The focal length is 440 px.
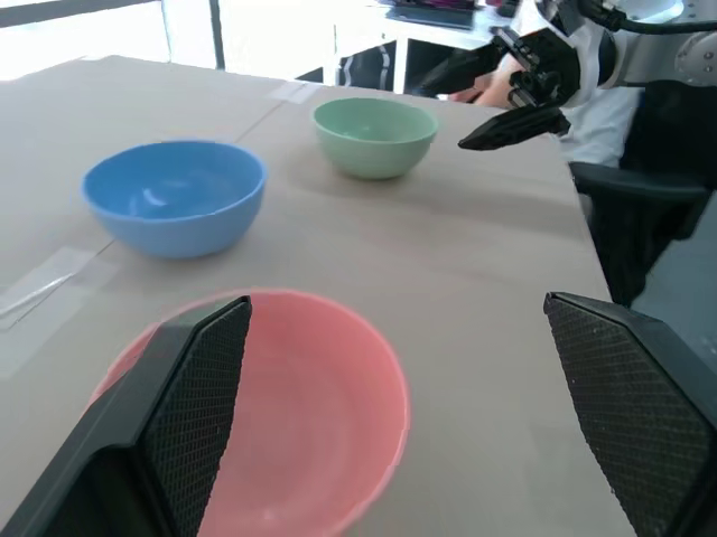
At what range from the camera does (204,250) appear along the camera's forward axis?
33.6 centimetres

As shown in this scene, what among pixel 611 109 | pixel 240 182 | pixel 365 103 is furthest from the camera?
pixel 611 109

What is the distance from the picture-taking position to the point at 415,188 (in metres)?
0.46

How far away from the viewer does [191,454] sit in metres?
0.07

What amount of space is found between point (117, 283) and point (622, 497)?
13.08 inches

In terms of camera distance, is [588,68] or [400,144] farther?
[400,144]

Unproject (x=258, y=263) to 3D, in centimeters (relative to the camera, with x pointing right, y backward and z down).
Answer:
(-7.9, -34.9, -0.6)

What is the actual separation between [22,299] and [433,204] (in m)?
0.34

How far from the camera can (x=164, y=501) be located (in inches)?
2.40

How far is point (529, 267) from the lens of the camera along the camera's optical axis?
36.6 centimetres

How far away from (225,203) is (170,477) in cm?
35.9

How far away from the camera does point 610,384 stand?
0.254 feet

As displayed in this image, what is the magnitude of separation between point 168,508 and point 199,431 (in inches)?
0.48

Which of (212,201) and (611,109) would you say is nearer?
(212,201)

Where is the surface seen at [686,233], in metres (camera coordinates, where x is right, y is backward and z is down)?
(0.623, -0.839, -0.073)

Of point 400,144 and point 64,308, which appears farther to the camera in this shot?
point 400,144

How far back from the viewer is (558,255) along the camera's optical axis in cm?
38.2

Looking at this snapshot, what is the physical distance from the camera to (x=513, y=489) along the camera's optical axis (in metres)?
0.22

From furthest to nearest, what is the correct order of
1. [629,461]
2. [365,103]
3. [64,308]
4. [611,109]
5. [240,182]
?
[611,109], [365,103], [240,182], [64,308], [629,461]

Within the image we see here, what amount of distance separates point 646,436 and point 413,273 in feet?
0.94

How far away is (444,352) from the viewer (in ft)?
0.95

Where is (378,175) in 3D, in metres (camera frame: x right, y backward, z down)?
(0.020, -0.461, -0.100)
